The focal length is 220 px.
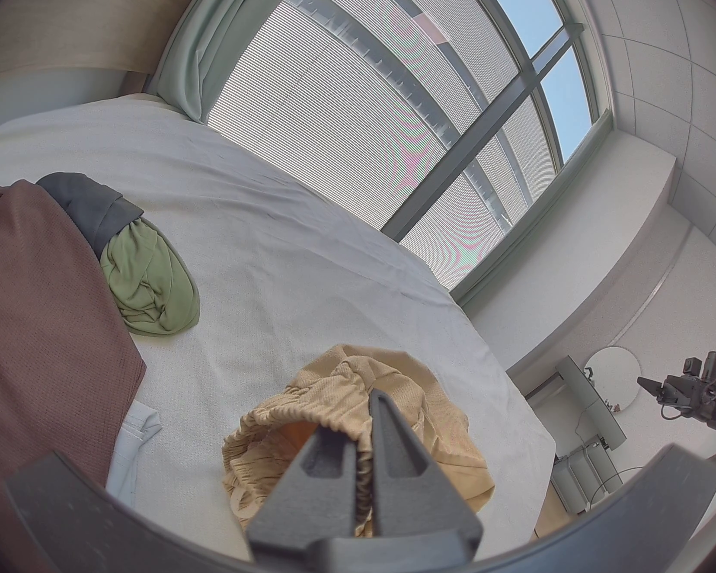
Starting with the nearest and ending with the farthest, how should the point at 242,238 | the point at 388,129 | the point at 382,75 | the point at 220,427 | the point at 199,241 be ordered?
the point at 220,427
the point at 199,241
the point at 242,238
the point at 382,75
the point at 388,129

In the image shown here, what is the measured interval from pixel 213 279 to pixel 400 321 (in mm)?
451

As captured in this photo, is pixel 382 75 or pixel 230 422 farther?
pixel 382 75

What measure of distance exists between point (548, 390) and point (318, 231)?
2.581 meters

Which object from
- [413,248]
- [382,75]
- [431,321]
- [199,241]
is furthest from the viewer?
[413,248]

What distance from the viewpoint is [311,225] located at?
668 mm

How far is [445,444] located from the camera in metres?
0.215

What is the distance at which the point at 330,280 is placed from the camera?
0.496 meters

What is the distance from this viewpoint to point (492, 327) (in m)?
1.839

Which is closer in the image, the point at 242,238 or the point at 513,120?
the point at 242,238

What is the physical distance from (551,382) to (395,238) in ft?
6.871

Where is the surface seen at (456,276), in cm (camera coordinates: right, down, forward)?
(93.1, -8.5, 200.6)

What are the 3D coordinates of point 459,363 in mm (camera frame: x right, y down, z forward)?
(312, 240, 637)

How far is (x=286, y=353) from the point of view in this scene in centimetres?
27.6

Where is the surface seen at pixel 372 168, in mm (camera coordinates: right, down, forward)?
(84, -702, 1230)

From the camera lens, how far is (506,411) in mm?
598

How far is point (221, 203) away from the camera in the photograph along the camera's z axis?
0.402m

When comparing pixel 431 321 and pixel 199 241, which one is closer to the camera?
pixel 199 241

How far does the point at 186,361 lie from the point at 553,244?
241.9cm

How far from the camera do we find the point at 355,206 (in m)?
1.367

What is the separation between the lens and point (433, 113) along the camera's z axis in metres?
1.085

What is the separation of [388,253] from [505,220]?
141.5cm

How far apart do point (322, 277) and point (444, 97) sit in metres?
1.371
